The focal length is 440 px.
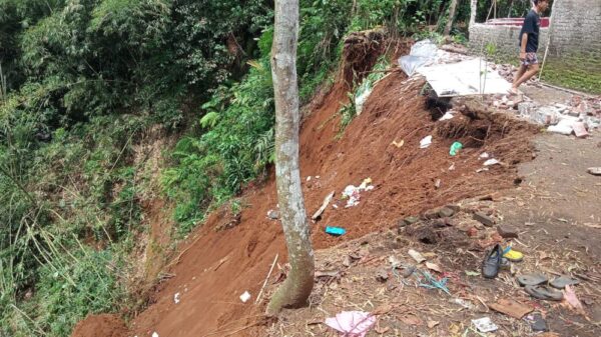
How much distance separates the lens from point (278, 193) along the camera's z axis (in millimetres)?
2773

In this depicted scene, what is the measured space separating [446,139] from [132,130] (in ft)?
24.5

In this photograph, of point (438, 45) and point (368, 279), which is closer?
point (368, 279)

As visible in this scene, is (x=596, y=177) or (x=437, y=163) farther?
(x=437, y=163)

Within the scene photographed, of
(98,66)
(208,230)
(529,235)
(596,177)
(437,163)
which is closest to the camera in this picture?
(529,235)

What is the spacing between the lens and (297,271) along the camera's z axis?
287 centimetres

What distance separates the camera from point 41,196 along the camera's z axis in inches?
361

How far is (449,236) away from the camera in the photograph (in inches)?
132

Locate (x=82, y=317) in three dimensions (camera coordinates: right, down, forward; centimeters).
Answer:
(-316, 216, 636)

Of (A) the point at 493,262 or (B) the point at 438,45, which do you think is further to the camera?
(B) the point at 438,45

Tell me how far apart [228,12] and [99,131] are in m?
4.08

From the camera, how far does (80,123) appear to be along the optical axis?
34.9 feet

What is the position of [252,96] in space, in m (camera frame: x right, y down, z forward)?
(-0.91, -1.37, 8.34)

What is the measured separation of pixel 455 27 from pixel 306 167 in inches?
187

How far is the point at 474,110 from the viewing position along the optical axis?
5039 millimetres

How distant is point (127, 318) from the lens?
20.6 ft

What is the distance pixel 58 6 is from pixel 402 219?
10.1 m

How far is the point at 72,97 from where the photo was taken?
10133 millimetres

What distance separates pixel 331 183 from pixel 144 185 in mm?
5008

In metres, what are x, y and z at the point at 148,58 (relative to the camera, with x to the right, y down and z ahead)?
(-3.45, -2.51, 9.97)

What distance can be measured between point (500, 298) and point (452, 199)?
1.31 meters

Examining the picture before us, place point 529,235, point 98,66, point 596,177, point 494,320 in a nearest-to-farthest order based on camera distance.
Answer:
1. point 494,320
2. point 529,235
3. point 596,177
4. point 98,66

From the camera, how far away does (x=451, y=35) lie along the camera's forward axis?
8953 millimetres
